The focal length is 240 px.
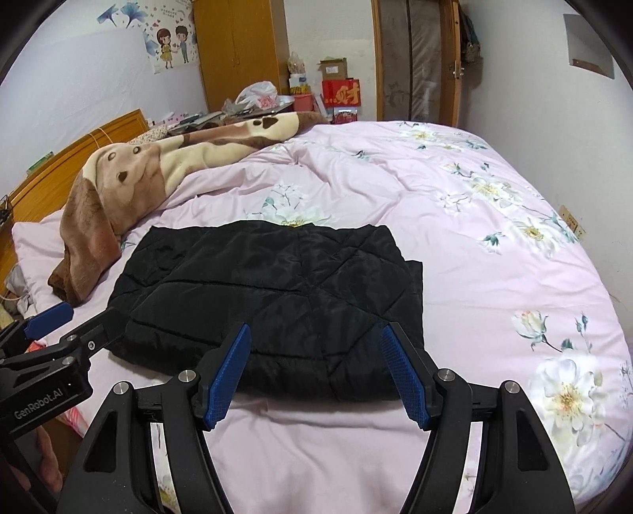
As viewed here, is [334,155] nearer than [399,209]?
No

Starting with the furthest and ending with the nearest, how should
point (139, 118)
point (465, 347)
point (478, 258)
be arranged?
point (139, 118) → point (478, 258) → point (465, 347)

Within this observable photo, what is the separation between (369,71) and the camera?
6.487ft

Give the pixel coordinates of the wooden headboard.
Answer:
[83, 158]

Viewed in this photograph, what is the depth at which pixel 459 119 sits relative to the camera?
81.70 inches

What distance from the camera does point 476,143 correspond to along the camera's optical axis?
796 millimetres

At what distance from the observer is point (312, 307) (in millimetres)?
266

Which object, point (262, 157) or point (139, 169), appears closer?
point (139, 169)

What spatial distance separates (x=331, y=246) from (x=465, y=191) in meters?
0.477

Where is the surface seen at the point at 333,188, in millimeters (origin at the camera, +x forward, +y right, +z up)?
(626, 50, 205)

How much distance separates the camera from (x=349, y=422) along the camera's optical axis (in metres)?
0.244

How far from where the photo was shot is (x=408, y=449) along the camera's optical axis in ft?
0.694

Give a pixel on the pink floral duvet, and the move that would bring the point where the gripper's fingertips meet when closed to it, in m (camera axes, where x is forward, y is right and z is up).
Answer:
(495, 245), offset (0.282, 0.379, 0.078)

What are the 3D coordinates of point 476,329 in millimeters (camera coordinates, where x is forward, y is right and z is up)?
(304, 246, -98)

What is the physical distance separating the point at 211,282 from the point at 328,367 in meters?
0.181

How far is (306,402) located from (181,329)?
0.574ft

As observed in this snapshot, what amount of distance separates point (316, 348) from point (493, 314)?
0.299 m

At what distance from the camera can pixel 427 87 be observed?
7.085ft

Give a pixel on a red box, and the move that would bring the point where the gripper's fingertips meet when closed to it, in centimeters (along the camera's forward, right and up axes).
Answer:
(341, 93), offset (197.0, 27.6, 185.6)

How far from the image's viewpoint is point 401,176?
632 millimetres
